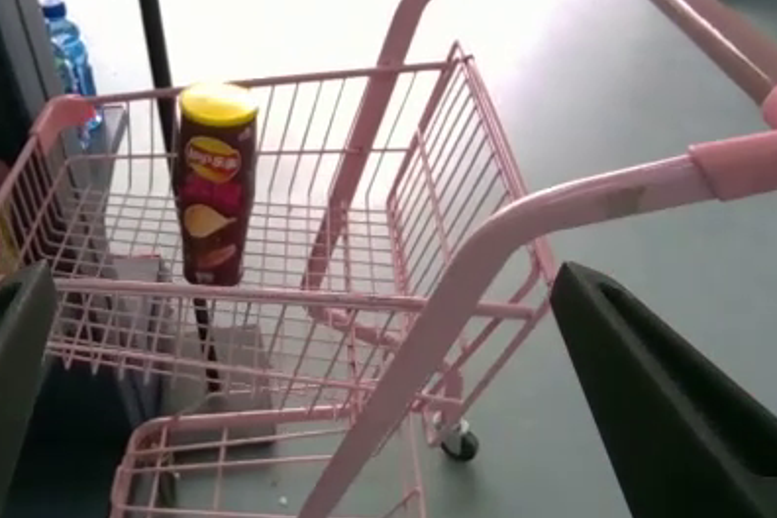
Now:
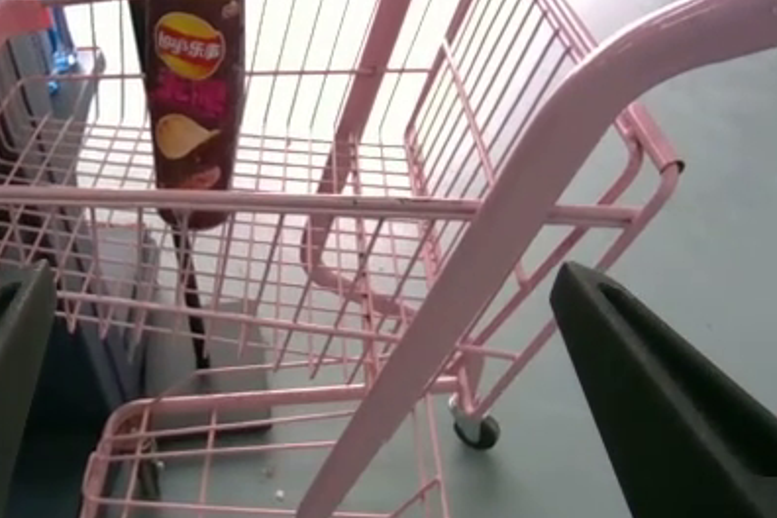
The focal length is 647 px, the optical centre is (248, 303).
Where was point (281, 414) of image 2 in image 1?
[284, 431]
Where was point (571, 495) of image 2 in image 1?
[544, 501]
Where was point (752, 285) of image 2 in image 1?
[714, 308]
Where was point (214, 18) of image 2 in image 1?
[232, 141]
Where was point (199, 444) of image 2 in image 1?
[212, 458]
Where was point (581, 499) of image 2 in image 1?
[552, 505]
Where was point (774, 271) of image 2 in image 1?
[734, 295]
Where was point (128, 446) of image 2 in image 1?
[149, 459]
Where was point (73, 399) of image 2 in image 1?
[101, 418]
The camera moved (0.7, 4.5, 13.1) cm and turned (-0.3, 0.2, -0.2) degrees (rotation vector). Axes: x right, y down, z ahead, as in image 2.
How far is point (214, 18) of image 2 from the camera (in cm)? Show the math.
Match in image 1: (232, 141)
Lens distortion: small
Without the rotation = (232, 141) rotated by (0.3, -0.2, 0.2) degrees = (230, 137)
Shift in y = 137 − 18 = 119 px
Pixels from centre = 137 − 303 = -166 px
Depth = (focal length × move down − pixels from centre × move ahead) ÷ shift = (647 × 4.5 − (-166) × 13.1) ÷ 119 = (2911.5 − (-2174.6)) ÷ 119 = 5086.1 ÷ 119 = 42.7 cm
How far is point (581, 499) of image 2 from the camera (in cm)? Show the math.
Match in image 1: (552, 505)
Lens distortion: small
Without the rotation = (552, 505) rotated by (0.3, -0.2, 0.2) degrees = (548, 502)
Shift in x = 548 − 581 = -33 px
Pixels from centre = 548 − 248 = 300 px
Depth = (focal length × move right − pixels from centre × move ahead) ÷ shift = (647 × 0.7 − 300 × 13.1) ÷ (-33) = (452.9 − 3930) ÷ (-33) = -3477.1 ÷ (-33) = 105.4 cm
